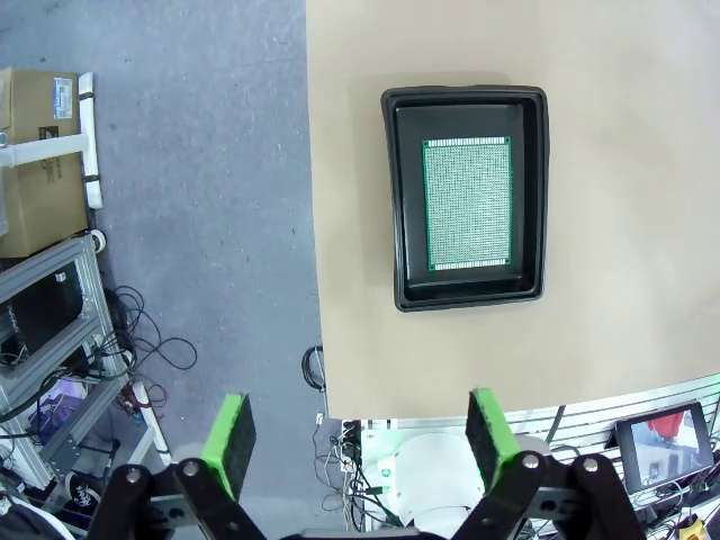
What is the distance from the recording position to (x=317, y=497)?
175.0 centimetres

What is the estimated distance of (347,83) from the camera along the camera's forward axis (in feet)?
1.049

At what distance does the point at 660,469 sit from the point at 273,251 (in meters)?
1.214

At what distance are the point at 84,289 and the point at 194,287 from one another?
0.405 meters

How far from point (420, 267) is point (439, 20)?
0.226 m

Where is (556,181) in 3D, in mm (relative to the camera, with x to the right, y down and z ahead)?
(185, -88, 344)

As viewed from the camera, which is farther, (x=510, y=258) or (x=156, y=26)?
(x=156, y=26)

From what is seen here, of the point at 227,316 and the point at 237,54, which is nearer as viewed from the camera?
the point at 237,54

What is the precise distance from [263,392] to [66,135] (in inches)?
47.14

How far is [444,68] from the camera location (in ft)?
1.025

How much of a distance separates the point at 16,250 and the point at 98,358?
516 millimetres

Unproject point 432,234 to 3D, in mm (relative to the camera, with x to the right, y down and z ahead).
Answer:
(66, -37, 364)

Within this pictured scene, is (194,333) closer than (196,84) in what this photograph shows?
No

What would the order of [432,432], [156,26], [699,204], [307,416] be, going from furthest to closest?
[307,416] > [156,26] > [432,432] > [699,204]

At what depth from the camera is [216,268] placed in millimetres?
1314

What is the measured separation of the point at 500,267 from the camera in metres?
0.373

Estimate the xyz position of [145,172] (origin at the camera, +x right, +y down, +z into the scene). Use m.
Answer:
(-0.717, -0.343, 1.195)

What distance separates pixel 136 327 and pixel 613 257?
61.69 inches

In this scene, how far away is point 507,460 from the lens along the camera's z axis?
0.323 ft

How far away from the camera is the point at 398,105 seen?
1.001ft

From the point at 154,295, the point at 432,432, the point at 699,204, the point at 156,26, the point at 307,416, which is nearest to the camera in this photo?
the point at 699,204

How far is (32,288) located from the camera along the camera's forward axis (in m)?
1.067

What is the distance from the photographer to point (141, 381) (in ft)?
4.958
